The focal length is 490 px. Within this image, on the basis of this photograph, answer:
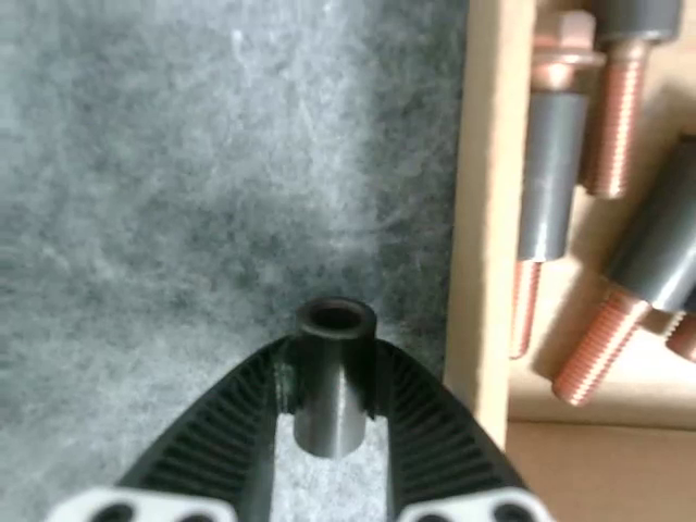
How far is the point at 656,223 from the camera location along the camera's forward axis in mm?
111

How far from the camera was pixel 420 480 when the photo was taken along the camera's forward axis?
0.082 m

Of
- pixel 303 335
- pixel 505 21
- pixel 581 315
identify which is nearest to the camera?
pixel 505 21

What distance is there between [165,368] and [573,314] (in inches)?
4.46

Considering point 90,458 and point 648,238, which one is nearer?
point 648,238

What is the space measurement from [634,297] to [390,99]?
75mm

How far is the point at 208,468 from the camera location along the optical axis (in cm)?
8.3

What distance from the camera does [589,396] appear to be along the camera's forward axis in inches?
4.91

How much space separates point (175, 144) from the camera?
0.127 m

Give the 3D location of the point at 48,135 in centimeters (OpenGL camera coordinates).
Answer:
(-8.2, 3.3, -12.9)

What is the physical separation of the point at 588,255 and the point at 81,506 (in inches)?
4.69

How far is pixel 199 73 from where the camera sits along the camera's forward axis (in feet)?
0.405

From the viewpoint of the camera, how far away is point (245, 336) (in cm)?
13.6

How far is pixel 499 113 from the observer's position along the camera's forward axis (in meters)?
0.085

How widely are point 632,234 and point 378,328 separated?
0.066 m

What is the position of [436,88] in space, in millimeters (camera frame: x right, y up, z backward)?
(18, 42, -120)

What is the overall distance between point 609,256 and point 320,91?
0.084 m

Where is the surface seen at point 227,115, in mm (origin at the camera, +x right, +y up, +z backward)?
(-34, 37, -125)

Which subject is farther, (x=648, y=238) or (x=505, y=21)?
(x=648, y=238)

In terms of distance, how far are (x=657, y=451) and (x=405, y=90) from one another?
11.2 centimetres

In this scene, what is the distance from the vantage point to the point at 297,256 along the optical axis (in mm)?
131

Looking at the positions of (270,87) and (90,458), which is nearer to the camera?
(270,87)

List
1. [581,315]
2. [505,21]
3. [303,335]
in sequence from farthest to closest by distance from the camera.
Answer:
[581,315]
[303,335]
[505,21]
